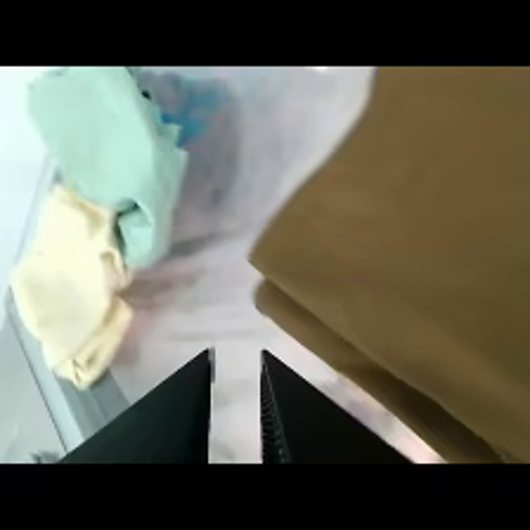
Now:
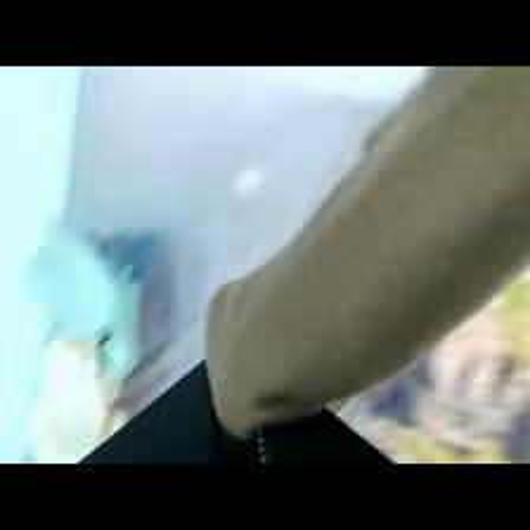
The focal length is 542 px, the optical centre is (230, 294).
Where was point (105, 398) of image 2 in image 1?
[105, 284]
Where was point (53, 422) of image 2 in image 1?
[34, 291]
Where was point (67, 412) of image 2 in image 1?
[54, 285]
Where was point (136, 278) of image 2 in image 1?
[181, 129]
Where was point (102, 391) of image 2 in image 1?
[104, 274]
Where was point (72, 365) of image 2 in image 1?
[70, 227]
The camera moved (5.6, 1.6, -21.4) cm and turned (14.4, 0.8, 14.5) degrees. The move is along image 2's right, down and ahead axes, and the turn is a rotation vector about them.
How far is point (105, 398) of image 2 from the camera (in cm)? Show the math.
Match in image 1: (105, 284)
Lens distortion: small
Corrected for the turn = (105, 284) rotated by (-14.4, -0.8, -14.5) degrees = (112, 456)
Shift in y = 456 - 398 = 58 px
Pixels from centre = 456 - 294 = 162 px
Depth = (focal length × move down - pixels from centre × move ahead) / shift = (542 × 1.6 - 162 × (-21.4)) / 58 = (867.2 - (-3466.8)) / 58 = 4334 / 58 = 74.7 cm
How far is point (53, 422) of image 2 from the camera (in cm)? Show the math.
Match in image 1: (34, 291)
Lens distortion: small
Corrected for the turn = (34, 291) rotated by (-14.4, -0.8, -14.5) degrees = (40, 482)
Shift in y = 482 - 422 = 60 px
Pixels from centre = 482 - 294 = 188 px
Depth = (focal length × move down - pixels from centre × move ahead) / shift = (542 × 1.6 - 188 × (-21.4)) / 60 = (867.2 - (-4023.2)) / 60 = 4890.4 / 60 = 81.5 cm
